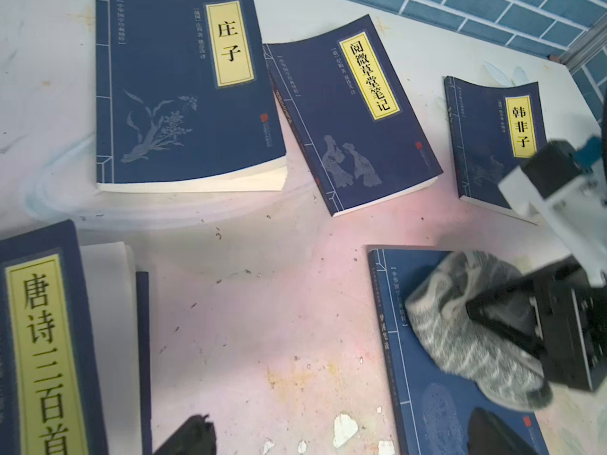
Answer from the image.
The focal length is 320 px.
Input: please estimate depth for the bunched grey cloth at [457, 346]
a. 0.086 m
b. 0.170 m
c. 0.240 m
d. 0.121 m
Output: c
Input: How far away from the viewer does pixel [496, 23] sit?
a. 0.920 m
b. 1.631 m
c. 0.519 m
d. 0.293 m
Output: c
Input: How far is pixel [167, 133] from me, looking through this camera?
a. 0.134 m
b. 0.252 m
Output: b
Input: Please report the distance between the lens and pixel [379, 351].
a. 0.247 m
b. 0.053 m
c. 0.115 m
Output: a
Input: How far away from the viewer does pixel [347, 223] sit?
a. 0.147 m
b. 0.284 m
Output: b
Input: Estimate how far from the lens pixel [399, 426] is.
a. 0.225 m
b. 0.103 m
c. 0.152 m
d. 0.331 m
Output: a
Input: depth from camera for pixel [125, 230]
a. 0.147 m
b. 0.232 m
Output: b
